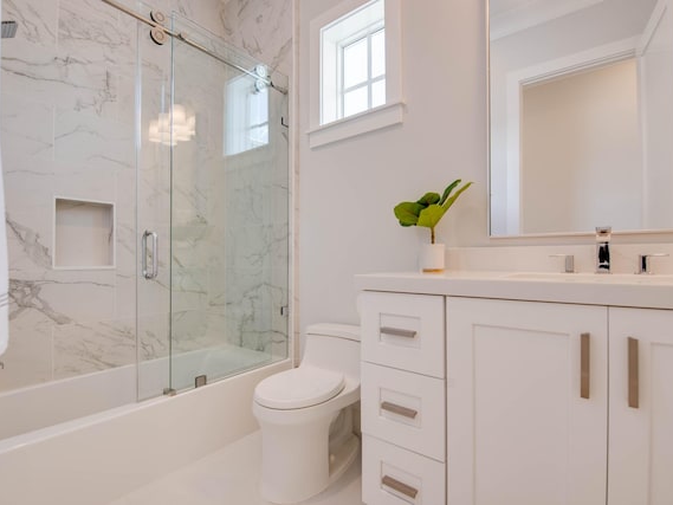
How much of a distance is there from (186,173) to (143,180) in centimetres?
33

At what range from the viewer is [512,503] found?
900 millimetres

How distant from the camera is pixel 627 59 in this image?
3.85 feet

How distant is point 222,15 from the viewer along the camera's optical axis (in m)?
2.63

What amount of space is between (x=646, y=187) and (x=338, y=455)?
5.36 feet

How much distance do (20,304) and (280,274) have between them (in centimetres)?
132

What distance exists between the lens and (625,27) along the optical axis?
118 cm

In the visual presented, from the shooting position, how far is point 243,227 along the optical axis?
7.24 ft

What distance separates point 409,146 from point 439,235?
1.51 feet

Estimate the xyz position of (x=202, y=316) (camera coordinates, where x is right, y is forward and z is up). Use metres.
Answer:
(-0.82, 2.08, -0.39)

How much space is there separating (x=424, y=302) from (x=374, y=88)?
150cm

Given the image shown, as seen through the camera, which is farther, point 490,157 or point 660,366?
point 490,157

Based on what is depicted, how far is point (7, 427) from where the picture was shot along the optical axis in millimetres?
1569

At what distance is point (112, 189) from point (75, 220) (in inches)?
10.3

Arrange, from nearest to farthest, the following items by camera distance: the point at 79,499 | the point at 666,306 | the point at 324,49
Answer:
the point at 666,306 → the point at 79,499 → the point at 324,49

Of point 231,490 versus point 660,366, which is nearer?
point 660,366

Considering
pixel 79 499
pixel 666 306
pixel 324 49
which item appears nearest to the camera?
pixel 666 306

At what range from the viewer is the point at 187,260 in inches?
78.7

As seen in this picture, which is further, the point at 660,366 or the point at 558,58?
the point at 558,58

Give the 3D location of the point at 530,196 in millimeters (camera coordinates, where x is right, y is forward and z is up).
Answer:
(769, 1346, 221)

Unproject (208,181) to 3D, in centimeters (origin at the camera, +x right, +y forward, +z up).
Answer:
(-82, 218, 45)

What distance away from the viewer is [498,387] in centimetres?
92

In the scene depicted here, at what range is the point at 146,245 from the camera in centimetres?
208
